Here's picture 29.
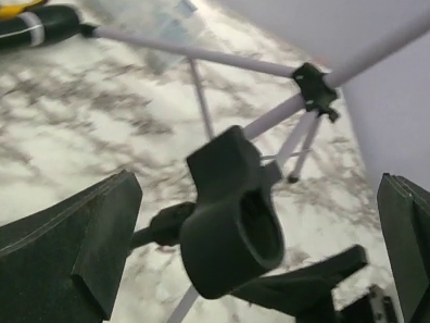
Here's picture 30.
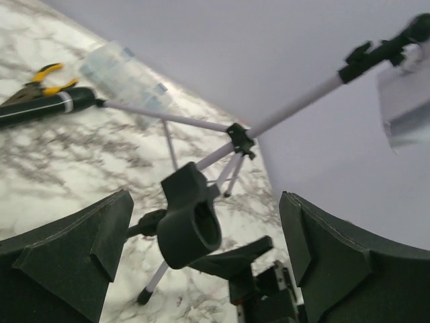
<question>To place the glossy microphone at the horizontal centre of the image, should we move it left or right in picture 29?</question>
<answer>right</answer>
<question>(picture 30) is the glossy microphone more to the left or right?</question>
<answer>left</answer>
